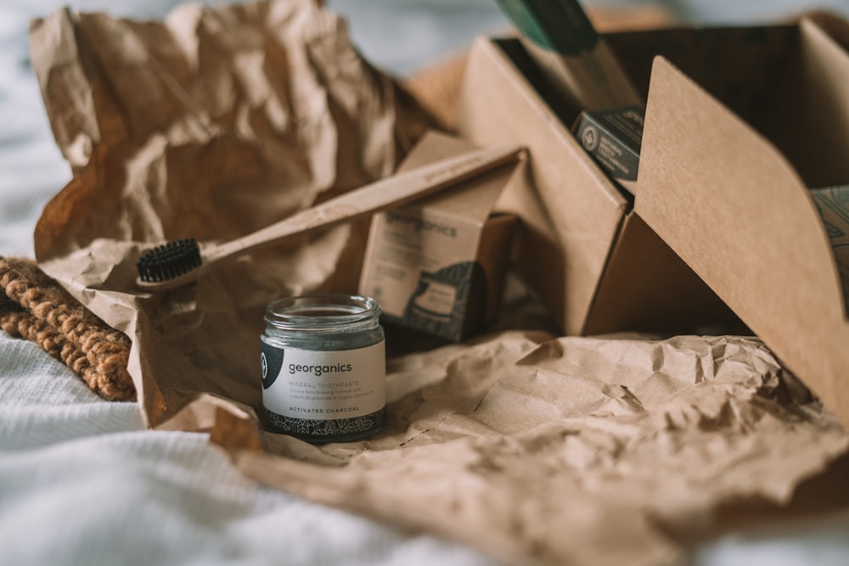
The longest side of the bamboo toothbrush located at (x=319, y=216) is approximately one hundred seventy-nine millimetres.
In reality, the glass jar is forty-eight millimetres wide.
A gripper closing on the small product box located at (x=441, y=251) needs an opening of about sixty-three millimetres.
The vector from the glass jar located at (x=324, y=367) to the bamboo toothbrush located at (x=319, y=216) has a length of eighty-four millimetres.
